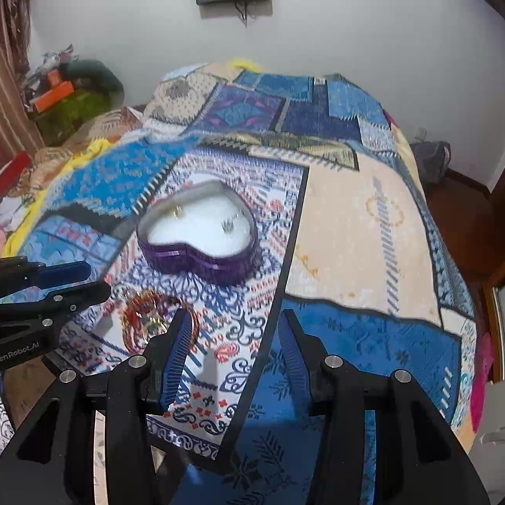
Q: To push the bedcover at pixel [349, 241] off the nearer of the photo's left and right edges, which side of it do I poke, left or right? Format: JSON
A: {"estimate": "left"}
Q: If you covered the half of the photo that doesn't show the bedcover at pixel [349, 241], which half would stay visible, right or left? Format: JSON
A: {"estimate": "right"}
